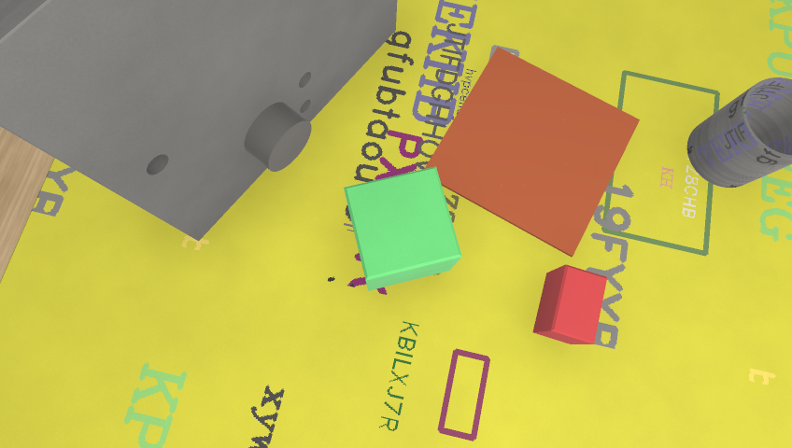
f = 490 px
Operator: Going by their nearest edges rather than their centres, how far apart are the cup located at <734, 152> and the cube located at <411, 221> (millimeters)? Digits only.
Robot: 162
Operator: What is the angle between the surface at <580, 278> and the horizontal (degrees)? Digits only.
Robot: 0
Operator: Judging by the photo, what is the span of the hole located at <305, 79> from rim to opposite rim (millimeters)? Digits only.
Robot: 10
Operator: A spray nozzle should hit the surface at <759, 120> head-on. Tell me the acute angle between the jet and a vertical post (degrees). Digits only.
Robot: 89
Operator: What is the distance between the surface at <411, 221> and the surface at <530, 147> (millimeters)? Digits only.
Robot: 105
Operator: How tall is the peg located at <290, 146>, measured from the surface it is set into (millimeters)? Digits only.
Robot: 16
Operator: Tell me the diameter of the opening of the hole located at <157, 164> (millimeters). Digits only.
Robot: 11
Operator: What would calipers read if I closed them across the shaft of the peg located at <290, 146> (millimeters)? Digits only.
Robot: 33
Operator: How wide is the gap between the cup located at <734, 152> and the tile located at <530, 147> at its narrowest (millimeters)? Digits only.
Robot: 32
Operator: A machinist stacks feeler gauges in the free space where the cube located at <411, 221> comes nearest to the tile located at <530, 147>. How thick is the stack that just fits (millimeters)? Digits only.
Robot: 9
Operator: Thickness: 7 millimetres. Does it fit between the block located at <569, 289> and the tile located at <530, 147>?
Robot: Yes
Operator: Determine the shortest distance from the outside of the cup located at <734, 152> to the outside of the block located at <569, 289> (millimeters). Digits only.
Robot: 103
